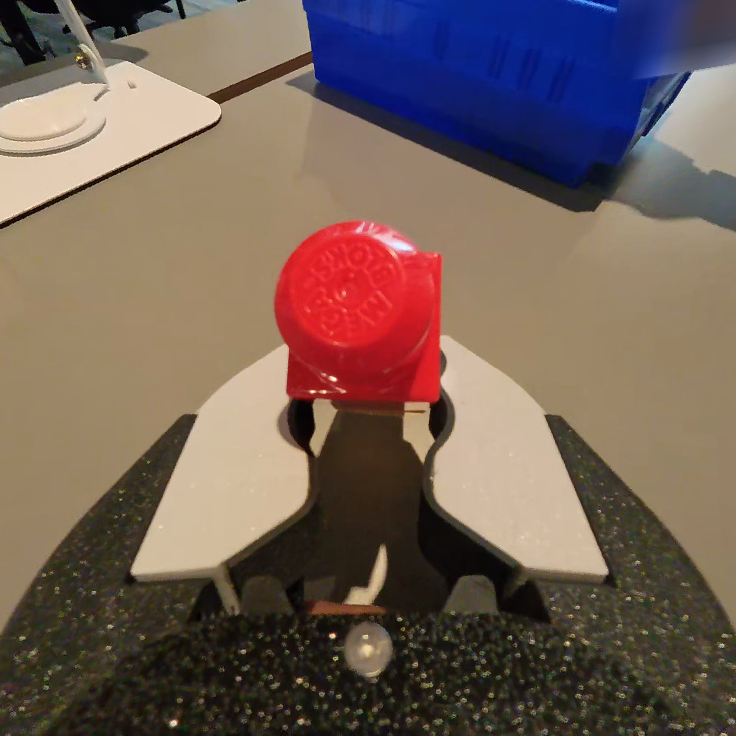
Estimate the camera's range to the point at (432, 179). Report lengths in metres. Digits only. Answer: 0.307
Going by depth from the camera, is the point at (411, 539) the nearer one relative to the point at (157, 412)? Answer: Yes.
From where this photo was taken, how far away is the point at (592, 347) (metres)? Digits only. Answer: 0.221
